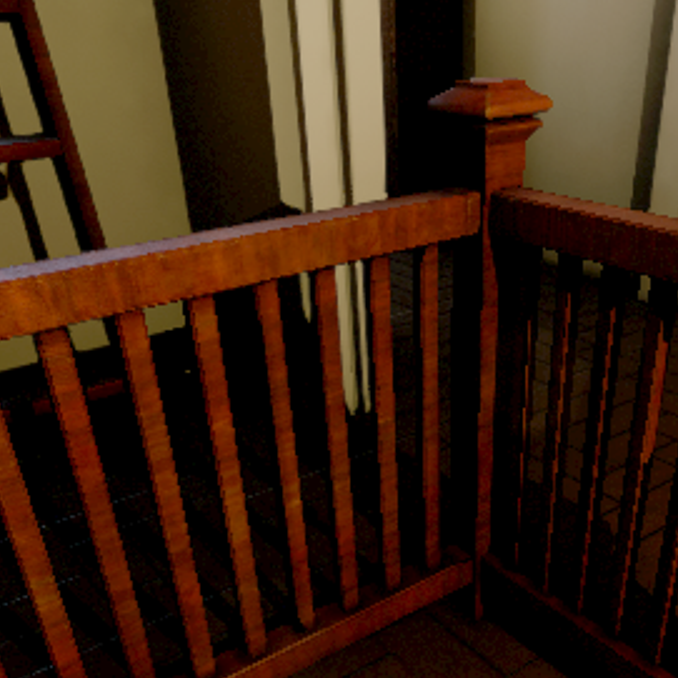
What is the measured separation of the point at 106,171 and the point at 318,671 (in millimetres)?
1906

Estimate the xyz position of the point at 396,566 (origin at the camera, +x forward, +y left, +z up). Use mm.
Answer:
(1561, -120, -465)

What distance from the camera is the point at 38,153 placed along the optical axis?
2140 millimetres

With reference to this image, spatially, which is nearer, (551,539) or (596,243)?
(596,243)

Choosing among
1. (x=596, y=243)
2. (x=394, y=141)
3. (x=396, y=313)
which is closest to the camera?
(x=596, y=243)

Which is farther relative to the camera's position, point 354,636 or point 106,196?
point 106,196

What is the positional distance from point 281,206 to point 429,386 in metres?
1.13

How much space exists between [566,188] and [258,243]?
325 centimetres

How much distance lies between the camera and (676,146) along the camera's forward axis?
339cm

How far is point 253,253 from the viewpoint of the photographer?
1197mm

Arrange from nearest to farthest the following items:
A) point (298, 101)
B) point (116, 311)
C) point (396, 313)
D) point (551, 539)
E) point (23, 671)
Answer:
1. point (116, 311)
2. point (551, 539)
3. point (23, 671)
4. point (298, 101)
5. point (396, 313)

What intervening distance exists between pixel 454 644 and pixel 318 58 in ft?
5.24

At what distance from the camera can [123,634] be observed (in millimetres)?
1255

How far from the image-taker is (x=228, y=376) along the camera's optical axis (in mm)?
3149

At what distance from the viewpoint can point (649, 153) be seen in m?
3.68

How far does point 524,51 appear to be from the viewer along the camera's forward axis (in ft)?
13.8

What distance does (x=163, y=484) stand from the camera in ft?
4.04

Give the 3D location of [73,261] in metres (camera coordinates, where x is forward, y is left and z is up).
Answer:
(1.10, 0.33, 0.09)

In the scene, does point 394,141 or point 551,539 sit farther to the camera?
point 394,141

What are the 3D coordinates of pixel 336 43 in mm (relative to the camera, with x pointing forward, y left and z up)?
(2429, -12, 783)

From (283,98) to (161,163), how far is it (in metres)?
0.75

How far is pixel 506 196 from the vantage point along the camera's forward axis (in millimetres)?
1367

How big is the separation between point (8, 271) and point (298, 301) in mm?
1530
